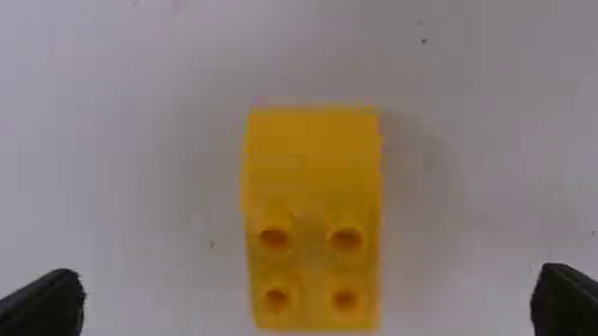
In the gripper's camera frame, the direction toward the yellow block located at (x=313, y=216) is up.
